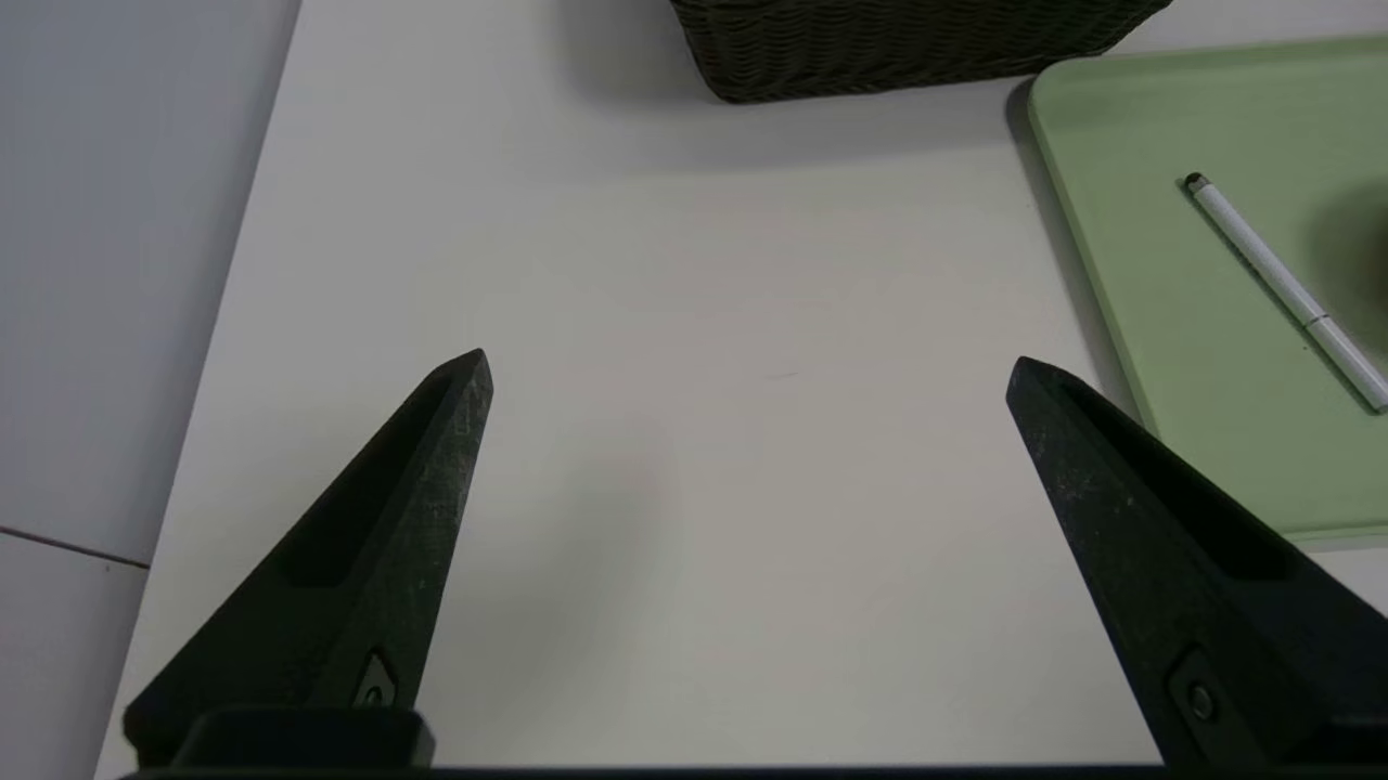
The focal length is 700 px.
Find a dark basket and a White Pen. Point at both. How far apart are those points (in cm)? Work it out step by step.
Dark basket: at (778, 50), depth ≈ 34.4 cm
White Pen: at (1313, 321), depth ≈ 30.8 cm
Offset in the image plane ≈ 27.2 cm
Depth offset = 34.4 - 30.8 = 3.6 cm
Straight-line distance = sqrt(offset in the image plane^2 + depth offset^2) = sqrt(27.2^2 + 3.6^2) = 27.4 cm
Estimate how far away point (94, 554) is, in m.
0.282
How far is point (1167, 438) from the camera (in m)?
0.293
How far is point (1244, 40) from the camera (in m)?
0.390
